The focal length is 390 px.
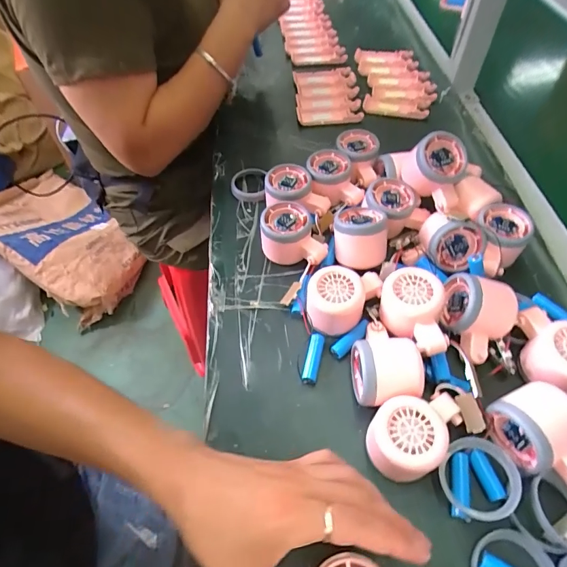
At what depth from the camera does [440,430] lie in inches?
12.35

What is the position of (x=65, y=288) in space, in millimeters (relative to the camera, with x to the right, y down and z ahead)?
(-640, 15, 1155)

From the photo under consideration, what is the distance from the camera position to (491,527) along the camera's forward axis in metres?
0.310

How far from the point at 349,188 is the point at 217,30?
9.53 inches

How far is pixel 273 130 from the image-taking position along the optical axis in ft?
1.994

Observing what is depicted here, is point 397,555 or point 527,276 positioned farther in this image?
point 527,276

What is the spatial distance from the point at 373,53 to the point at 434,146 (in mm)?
387

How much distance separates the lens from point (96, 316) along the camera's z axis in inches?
48.37

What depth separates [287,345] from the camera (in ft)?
1.360

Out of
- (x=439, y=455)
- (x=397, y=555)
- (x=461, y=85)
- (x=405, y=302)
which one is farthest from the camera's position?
(x=461, y=85)

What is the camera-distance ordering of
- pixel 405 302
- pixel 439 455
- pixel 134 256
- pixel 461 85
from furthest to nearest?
pixel 134 256 → pixel 461 85 → pixel 405 302 → pixel 439 455

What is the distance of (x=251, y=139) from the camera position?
604 mm

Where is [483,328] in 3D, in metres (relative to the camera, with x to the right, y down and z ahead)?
(0.195, 0.044, 0.383)

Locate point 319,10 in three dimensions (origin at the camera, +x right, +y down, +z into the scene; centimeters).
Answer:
(7.1, -54.2, 78.2)

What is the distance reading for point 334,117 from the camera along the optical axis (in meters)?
0.615

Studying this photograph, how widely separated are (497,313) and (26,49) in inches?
24.41

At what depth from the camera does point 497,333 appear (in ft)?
1.259

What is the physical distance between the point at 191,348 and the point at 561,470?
3.265 ft

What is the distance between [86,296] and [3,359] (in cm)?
90.7

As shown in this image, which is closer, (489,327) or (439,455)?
(439,455)

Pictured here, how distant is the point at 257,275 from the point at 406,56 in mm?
512

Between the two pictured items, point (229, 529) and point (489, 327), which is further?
point (489, 327)

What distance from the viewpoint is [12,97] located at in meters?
1.603
